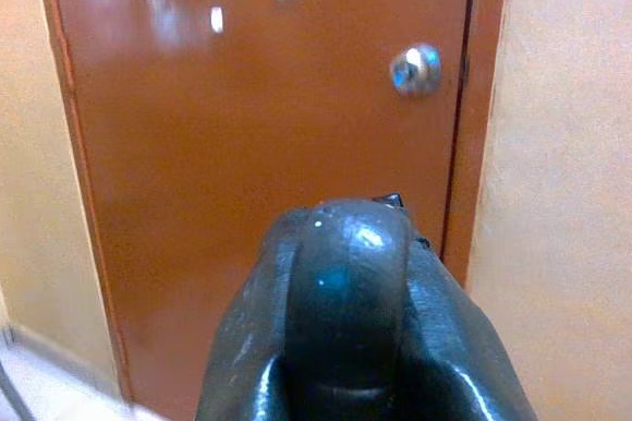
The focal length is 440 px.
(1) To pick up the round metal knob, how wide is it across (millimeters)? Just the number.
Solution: 64
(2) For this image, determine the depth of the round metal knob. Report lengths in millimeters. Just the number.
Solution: 562
